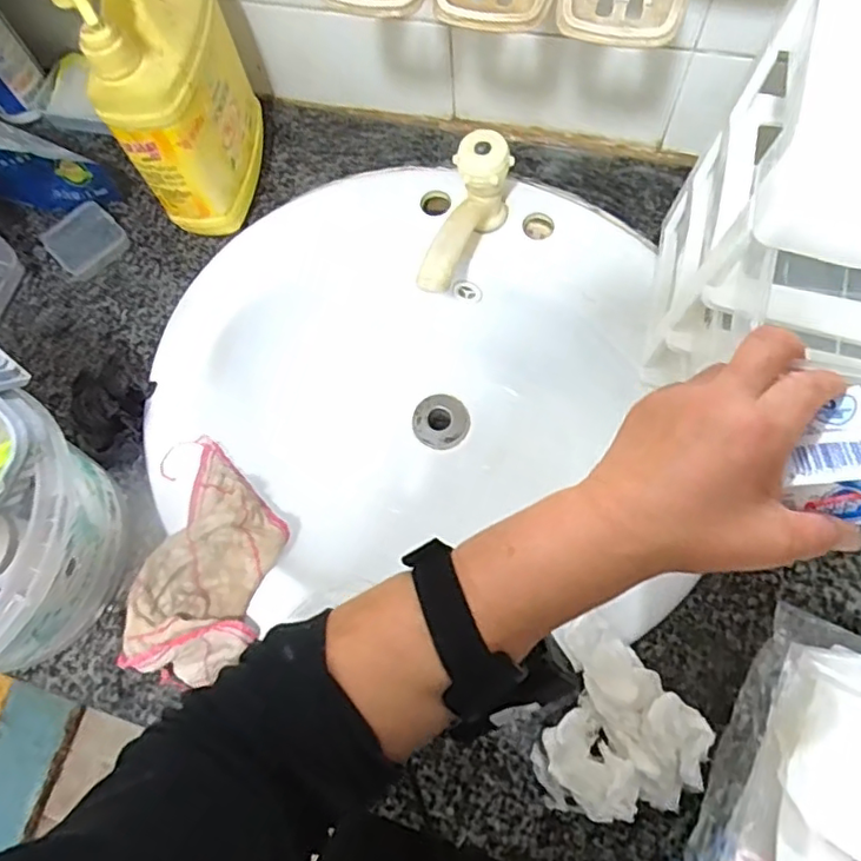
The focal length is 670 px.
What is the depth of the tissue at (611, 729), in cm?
44.6
